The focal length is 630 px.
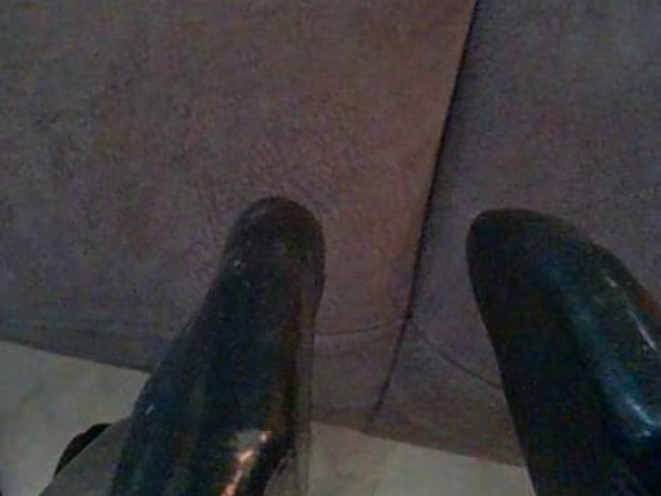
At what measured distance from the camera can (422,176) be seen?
22.2cm

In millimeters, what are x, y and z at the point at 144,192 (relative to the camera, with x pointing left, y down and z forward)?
(64, -19, 209)

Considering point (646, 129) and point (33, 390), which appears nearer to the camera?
point (646, 129)

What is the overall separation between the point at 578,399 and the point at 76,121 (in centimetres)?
18.2

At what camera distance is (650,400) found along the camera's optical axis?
0.198ft

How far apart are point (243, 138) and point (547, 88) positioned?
0.107m

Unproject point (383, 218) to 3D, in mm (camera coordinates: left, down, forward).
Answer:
(-19, -11, 223)

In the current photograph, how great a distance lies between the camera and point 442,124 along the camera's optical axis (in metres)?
0.220

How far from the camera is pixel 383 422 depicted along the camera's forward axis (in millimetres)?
276

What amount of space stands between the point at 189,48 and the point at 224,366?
161 millimetres

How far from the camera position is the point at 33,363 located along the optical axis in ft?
2.057

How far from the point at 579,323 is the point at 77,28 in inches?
7.24

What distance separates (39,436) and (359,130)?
0.555m

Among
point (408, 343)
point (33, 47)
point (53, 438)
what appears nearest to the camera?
point (33, 47)

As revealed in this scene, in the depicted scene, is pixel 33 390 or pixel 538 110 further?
pixel 33 390

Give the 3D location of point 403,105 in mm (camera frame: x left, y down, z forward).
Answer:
(-25, -50, 216)

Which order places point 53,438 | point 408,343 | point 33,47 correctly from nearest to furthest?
point 33,47, point 408,343, point 53,438

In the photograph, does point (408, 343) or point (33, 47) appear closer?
point (33, 47)

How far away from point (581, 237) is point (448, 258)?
0.146 metres

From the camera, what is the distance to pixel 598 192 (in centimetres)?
21.4

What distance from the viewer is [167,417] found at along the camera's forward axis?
0.059 m

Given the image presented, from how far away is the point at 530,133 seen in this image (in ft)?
0.711

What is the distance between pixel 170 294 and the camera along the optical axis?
22.8 cm
